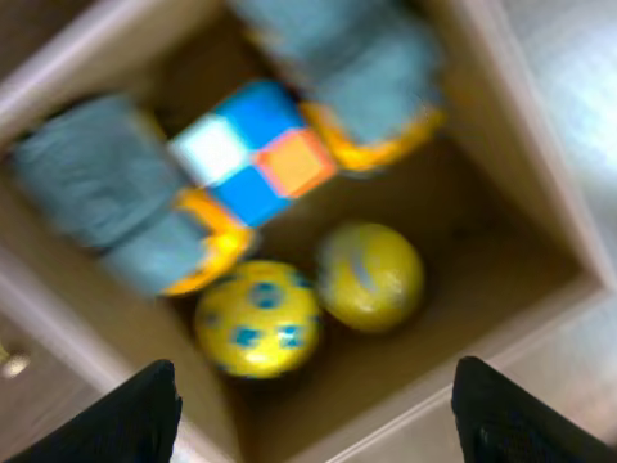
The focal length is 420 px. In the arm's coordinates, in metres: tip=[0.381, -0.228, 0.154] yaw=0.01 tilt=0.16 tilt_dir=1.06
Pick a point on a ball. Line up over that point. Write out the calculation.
Ball: pixel (257, 310)
Spot straight below the gripper: (296, 205)
Gap right in the picture ≈ -0.020 m
Gap up in the picture ≈ -0.040 m
Picture right, in the arm's axes = (cos(yaw), sin(yaw)) = (cos(0.01), sin(0.01)) = (1.000, 0.010)
Picture up, in the arm's axes = (-sin(yaw), cos(yaw)) = (-0.010, 1.000)
Move = gap right × picture right + gap up × picture up = -0.020 × (1.000, 0.010) + (-0.040) × (-0.010, 1.000) = (-0.020, -0.040) m
Target = tip + move = (0.381, -0.228) + (-0.020, -0.040) = (0.361, -0.268) m
Length of the move = √((-0.020)² + (-0.040)²) = 0.045 m
Lined up before the move (within 0.02 m)? 0.045 ≥ 0.02, so no
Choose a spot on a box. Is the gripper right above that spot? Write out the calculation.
Box: pixel (477, 198)
Spot straight below the gripper: (296, 205)
Gap right in the picture ≈ 0.109 m
Gap up in the picture ≈ 0.005 m
Picture right, in the arm's axes = (cos(yaw), sin(yaw)) = (cos(0.01), sin(0.01)) = (1.000, 0.010)
Picture up, in the arm's axes = (-sin(yaw), cos(yaw)) = (-0.010, 1.000)
Move = gap right × picture right + gap up × picture up = 0.109 × (1.000, 0.010) + 0.005 × (-0.010, 1.000) = (0.109, 0.006) m
Target = tip + move = (0.381, -0.228) + (0.109, 0.006) = (0.490, -0.222) m
Length of the move = √(0.109² + 0.006²) = 0.109 m
Lined up (within 0.02 m)? 0.109 ≥ 0.02, so no
